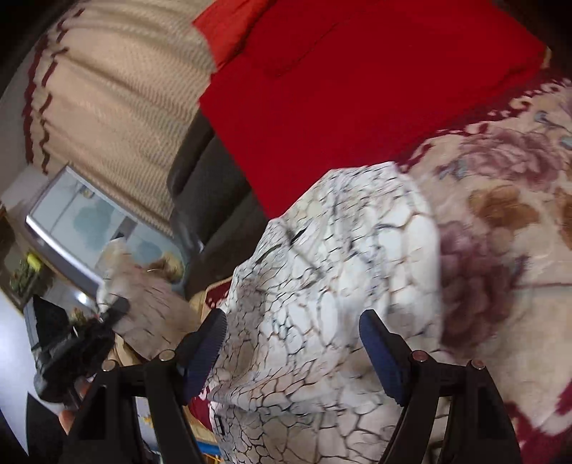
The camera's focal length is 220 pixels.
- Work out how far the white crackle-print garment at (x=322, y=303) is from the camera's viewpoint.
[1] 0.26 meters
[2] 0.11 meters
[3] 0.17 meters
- 1
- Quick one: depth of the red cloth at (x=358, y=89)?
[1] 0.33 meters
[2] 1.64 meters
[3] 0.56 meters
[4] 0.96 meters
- 1
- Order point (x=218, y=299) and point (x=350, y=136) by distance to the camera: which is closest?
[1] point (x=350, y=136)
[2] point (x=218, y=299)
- 1
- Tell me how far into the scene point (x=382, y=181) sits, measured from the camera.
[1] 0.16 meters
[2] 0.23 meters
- 2
